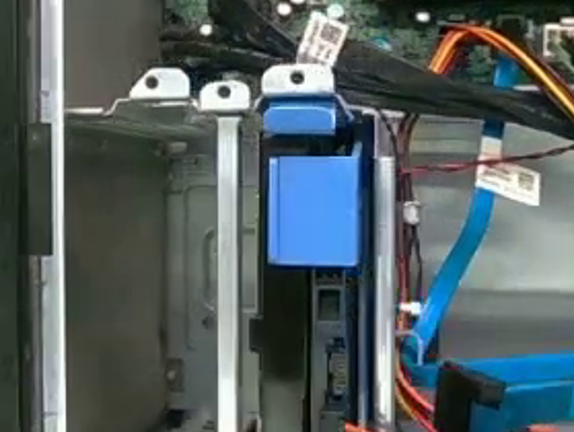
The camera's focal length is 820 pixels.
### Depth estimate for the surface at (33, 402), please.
0.198 m.

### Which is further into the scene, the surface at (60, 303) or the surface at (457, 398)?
The surface at (60, 303).

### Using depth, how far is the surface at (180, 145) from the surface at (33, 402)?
0.178 m.

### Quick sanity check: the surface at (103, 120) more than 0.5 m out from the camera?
No.

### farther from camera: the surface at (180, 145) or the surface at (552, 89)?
The surface at (180, 145).

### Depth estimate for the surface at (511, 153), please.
0.285 m.

